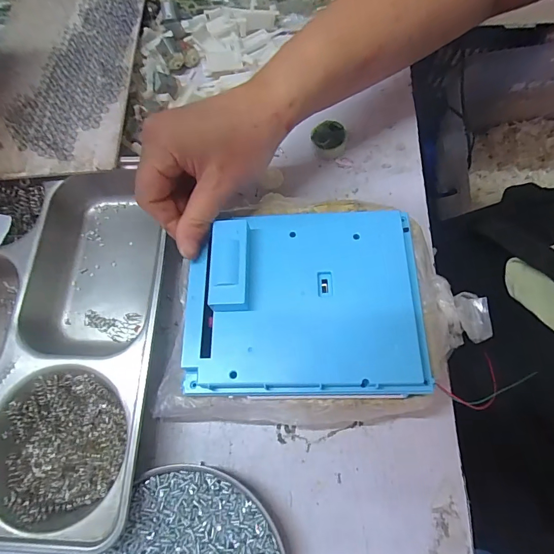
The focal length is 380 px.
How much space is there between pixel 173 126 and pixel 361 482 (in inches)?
10.49

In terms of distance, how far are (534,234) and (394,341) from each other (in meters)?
0.201

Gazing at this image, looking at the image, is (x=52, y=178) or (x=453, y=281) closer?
(x=52, y=178)

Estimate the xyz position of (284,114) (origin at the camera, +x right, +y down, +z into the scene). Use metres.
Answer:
(0.005, -0.105, 0.244)

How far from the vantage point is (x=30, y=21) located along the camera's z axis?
401 millimetres

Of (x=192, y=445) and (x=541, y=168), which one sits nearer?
(x=192, y=445)

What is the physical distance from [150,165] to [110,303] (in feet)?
0.450

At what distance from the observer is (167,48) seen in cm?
38.0

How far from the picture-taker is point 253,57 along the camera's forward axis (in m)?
0.395

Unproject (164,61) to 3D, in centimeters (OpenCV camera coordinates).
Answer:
(-11.7, -22.4, 39.2)

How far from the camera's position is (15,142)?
1.065 feet

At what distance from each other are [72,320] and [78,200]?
111 millimetres

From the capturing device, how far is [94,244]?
33.7cm

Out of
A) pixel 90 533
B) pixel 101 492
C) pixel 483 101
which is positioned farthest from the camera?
pixel 483 101

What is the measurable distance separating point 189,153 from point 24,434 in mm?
221

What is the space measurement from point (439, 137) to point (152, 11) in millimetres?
540

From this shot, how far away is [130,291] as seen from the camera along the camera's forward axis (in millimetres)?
318

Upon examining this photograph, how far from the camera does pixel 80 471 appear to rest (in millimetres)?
258

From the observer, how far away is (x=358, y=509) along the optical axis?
0.259 meters

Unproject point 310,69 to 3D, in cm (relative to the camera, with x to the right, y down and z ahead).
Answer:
(2.2, -13.6, 24.7)

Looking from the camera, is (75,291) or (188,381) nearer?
(188,381)

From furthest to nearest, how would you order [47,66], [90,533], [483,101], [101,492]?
[483,101] > [47,66] > [101,492] > [90,533]

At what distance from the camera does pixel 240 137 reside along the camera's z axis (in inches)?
9.22
